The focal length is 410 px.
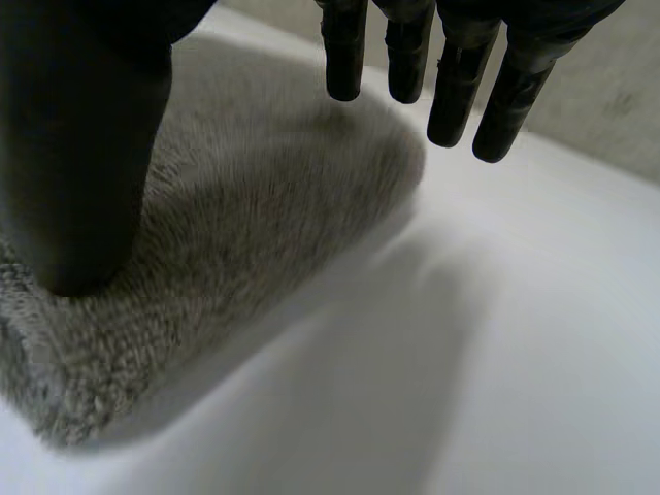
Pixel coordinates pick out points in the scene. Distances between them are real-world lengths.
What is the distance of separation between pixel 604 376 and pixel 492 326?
0.164 ft

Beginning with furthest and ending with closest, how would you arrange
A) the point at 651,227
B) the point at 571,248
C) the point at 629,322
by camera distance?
the point at 651,227 > the point at 571,248 > the point at 629,322

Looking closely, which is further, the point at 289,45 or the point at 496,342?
the point at 289,45

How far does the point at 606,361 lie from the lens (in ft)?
0.60

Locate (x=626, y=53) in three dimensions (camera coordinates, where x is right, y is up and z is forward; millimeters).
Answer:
(353, 225, 474)

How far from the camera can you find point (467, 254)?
8.97 inches

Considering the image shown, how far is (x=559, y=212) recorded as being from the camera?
12.62 inches

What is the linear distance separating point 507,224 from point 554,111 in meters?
0.36

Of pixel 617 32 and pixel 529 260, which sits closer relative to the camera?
pixel 529 260

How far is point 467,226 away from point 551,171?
226 millimetres

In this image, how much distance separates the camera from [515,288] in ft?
0.70

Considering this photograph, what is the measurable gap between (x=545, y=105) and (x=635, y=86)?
0.319 ft

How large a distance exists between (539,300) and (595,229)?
145 mm

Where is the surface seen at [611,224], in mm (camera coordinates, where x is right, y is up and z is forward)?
(232, 16, 328)

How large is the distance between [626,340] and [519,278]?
5.6cm

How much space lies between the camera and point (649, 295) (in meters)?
0.24

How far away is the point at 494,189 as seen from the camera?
1.066ft

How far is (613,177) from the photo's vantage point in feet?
1.54

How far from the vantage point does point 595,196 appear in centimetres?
38.9

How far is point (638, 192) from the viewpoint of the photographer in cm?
44.5

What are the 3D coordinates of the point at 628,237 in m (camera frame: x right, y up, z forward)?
(0.234, 0.005, 0.312)

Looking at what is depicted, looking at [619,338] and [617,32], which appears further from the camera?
[617,32]

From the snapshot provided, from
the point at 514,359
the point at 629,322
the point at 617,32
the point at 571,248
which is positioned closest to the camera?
the point at 514,359
